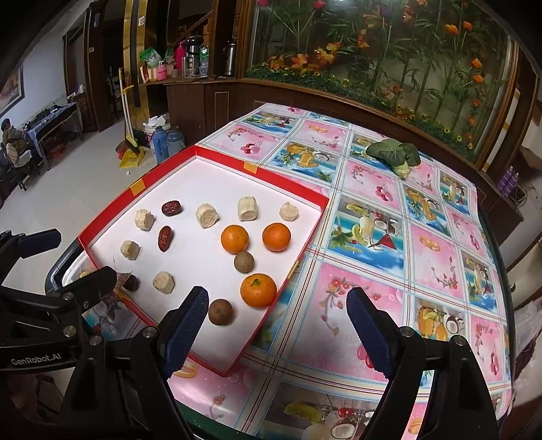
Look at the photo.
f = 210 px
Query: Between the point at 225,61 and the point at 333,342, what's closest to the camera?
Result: the point at 333,342
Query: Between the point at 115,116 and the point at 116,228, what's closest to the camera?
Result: the point at 116,228
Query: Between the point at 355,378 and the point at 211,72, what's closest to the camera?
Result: the point at 355,378
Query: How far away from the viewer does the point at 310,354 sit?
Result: 17.9 cm
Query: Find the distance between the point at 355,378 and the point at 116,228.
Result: 35.4 cm
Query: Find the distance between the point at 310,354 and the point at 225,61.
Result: 173.8 cm
